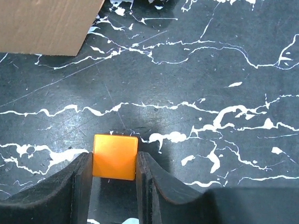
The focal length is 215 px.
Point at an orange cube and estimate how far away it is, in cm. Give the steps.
Pixel: (115, 152)
Endpoints: (112, 178), (116, 135)
Size in pixels = sqrt((116 - 112)**2 + (178 - 135)**2) = 43 px
Real size ~ 2.8 cm
Depth = focal length * real size / size in pixels = 215 * 2.8 / 43 = 14.0 cm
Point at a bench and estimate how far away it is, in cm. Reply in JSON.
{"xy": [212, 65], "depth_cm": 16.6}
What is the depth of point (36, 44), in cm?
12.6
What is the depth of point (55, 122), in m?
0.173
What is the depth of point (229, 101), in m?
0.165
